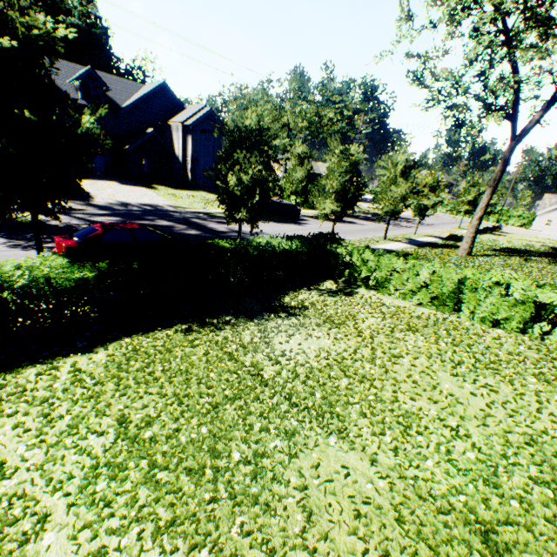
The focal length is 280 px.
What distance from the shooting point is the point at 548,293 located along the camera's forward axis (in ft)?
24.4

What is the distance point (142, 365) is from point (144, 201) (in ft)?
74.5

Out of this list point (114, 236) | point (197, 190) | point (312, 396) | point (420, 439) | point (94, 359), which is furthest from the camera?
point (197, 190)

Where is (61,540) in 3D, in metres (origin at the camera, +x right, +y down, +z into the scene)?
(-2.15, 2.59, 2.76)

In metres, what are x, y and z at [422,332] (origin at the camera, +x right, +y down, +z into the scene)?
(3.91, 1.48, 7.56)

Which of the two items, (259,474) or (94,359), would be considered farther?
(94,359)

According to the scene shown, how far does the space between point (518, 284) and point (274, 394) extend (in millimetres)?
7581

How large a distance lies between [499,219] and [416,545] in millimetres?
77289

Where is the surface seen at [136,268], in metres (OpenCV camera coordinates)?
(-3.59, -0.25, 7.02)

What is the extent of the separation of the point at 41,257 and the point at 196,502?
631 centimetres

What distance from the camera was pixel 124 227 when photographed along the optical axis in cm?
1010

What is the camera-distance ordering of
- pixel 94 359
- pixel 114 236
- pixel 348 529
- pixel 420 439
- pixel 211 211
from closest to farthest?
pixel 348 529, pixel 420 439, pixel 94 359, pixel 114 236, pixel 211 211

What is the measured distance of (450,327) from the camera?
26.6ft

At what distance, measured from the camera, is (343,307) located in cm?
893

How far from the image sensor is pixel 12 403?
14.6ft

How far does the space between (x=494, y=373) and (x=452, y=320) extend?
110 inches

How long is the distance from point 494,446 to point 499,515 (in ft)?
4.17

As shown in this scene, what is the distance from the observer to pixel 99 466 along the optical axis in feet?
11.3

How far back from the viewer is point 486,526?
9.29 feet

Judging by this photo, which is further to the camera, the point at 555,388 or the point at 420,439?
the point at 555,388

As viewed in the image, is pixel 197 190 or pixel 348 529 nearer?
pixel 348 529

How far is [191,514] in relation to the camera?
299 cm

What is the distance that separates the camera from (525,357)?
21.4 ft
